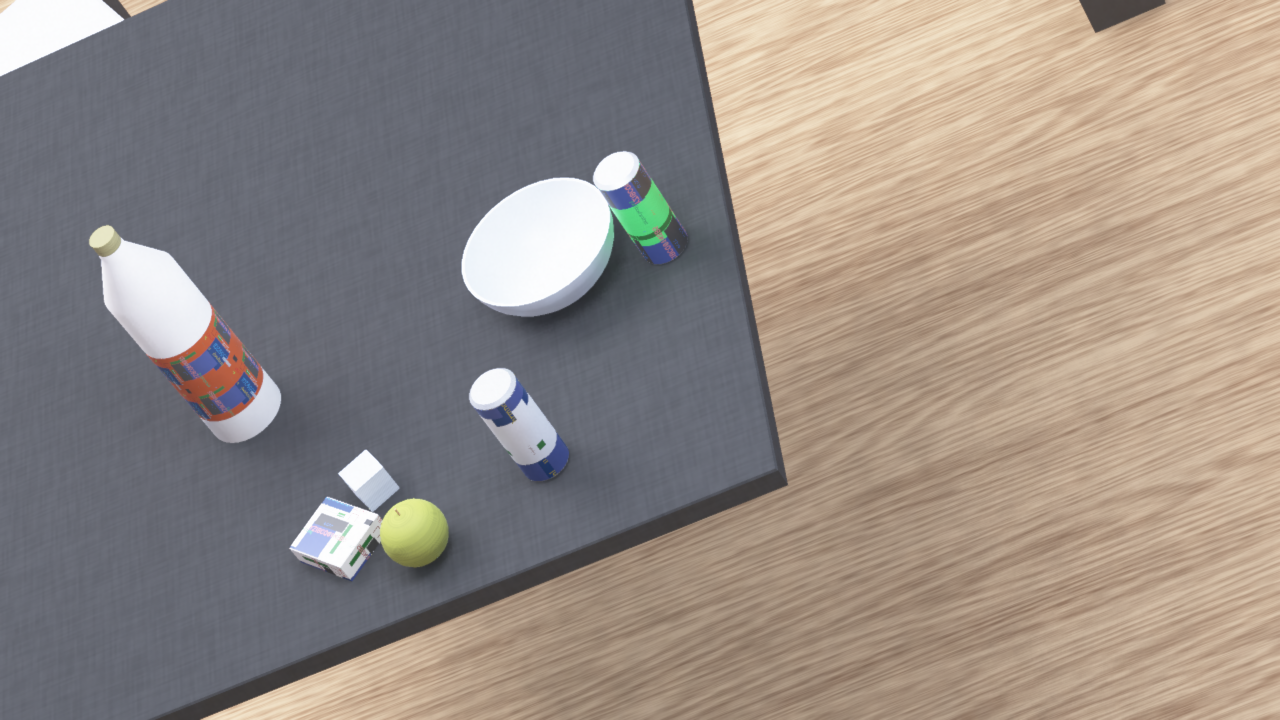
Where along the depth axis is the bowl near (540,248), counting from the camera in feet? Looks like 13.0 feet.
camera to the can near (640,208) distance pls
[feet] 12.5 feet, roughly.
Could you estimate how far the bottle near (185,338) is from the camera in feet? Maybe 12.7 feet.
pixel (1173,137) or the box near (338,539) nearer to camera the box near (338,539)
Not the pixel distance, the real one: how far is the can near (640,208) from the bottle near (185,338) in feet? Close to 1.7 feet.
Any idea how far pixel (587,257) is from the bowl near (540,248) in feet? 0.2 feet
